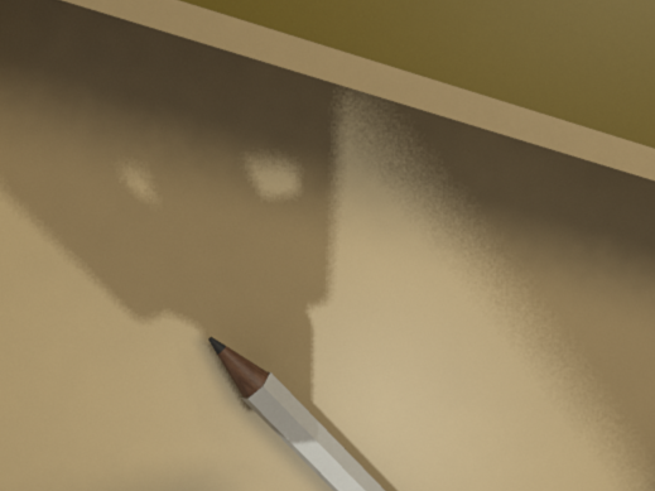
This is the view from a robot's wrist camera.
what's the real distance the pencil at pixel (316, 444) to the bin at pixel (297, 255)
Use centimeters.
4.9
What's the distance from my viewpoint to the pencil at pixel (316, 444)? Use centimeters.
18.6
Work out how far the bin at pixel (297, 255) is from the camera's viewpoint. Use centimeters.
18.2
The point at (468, 423) nearer to the lens than the point at (410, 13)? True or false?
false
Depth to the point at (573, 18), please. Use centimeters.
17.7
From the camera, how far is the point at (290, 467)? Use centimeters.
19.7
Could you estimate how far the point at (14, 212) is from the camera? Use centimeters.
17.3
